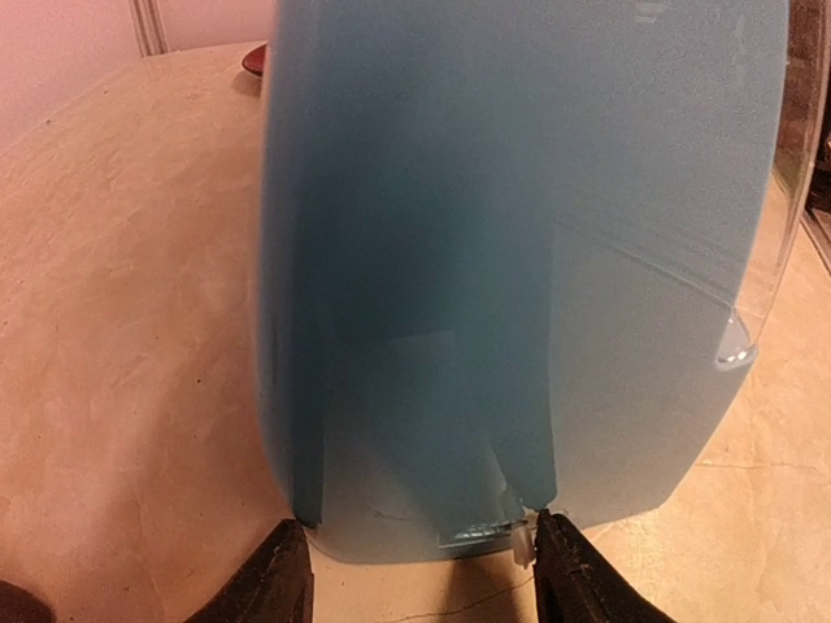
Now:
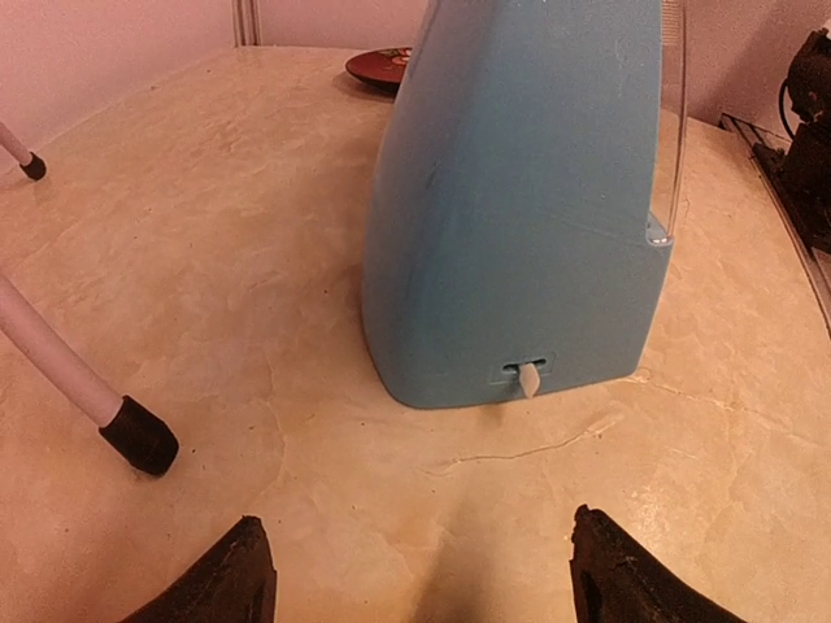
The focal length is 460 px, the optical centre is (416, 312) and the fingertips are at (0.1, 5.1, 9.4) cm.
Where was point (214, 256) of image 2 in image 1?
[79, 341]
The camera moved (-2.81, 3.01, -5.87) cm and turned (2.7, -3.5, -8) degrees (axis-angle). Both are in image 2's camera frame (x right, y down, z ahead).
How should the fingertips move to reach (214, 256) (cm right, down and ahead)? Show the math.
In image 1: (79, 341)
Lens distortion: too large to triangulate
Depth by eye ~ 22.5 cm
Right of the camera ~ -10.6 cm
Down from the camera ~ -2.9 cm
From the fingertips = (right, down, depth) - fingertips = (-10.6, -2.9, 22.5) - (0.1, 5.1, 9.4) = (-10.7, -8.0, 13.1) cm
Would the fingertips close on that exact spot? no
